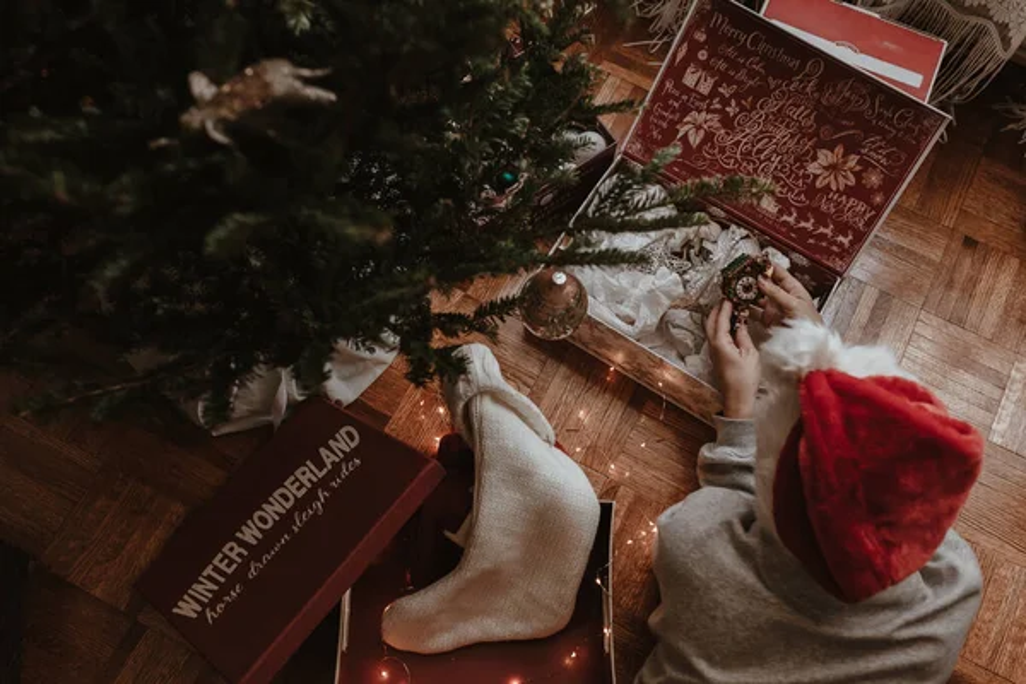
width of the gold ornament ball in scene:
95 mm.
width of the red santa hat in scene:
278 mm.
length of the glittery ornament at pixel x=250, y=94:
121 mm.
